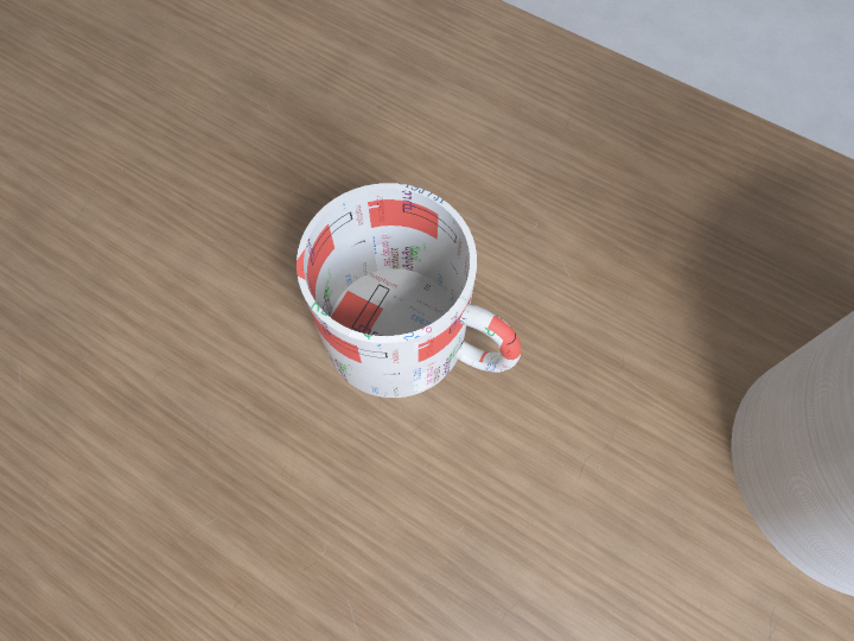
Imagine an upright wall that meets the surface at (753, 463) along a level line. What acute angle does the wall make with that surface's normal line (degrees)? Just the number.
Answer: 88
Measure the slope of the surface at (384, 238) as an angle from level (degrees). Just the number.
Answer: 90
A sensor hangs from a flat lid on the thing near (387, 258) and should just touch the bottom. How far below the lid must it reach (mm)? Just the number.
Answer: 80
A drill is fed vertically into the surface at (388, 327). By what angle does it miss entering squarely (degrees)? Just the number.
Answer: 0
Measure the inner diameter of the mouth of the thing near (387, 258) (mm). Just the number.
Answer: 73
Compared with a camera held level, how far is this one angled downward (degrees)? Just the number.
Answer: 67
